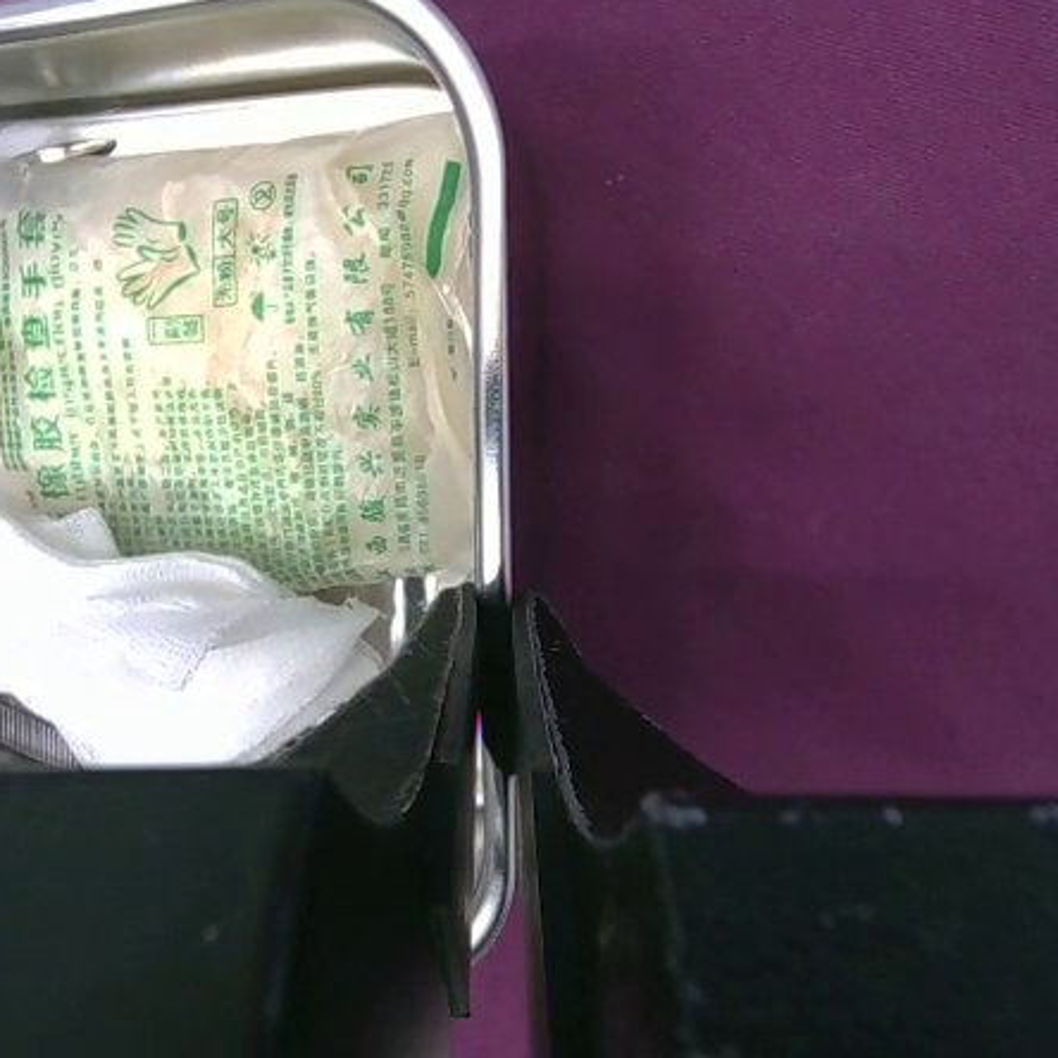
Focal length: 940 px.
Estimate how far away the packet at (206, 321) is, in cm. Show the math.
Actual size ~ 6.6 cm
Edges: (193, 154), (225, 553)
Size in pixels = sqrt((225 - 193)**2 + (553 - 154)**2) = 400 px
Depth = focal length * actual size / size in pixels = 940 * 6.6 / 400 = 15.5 cm
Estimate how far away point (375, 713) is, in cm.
9.4
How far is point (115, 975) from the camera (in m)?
0.030
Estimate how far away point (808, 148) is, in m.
0.150
